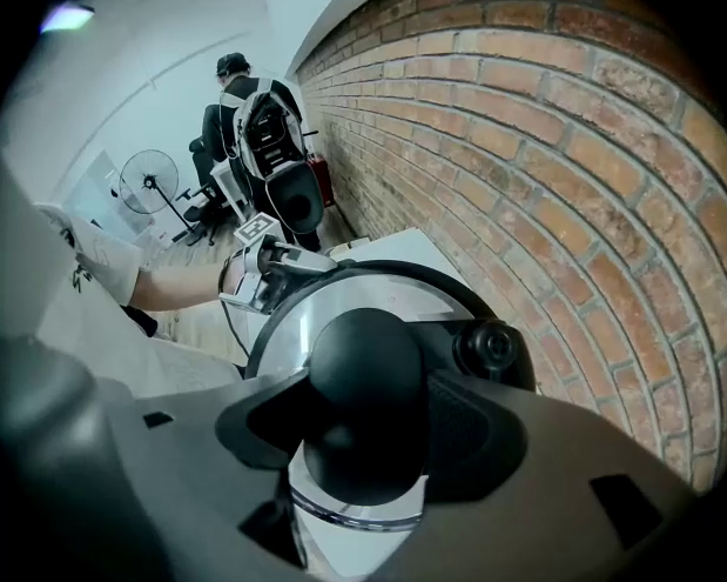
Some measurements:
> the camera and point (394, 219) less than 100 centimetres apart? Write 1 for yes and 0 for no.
1
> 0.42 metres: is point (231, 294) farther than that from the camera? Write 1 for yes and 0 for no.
0
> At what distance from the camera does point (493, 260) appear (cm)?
Close to 33.3 centimetres.
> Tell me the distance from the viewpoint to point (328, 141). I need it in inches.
Roughly 45.4 inches from the viewpoint.
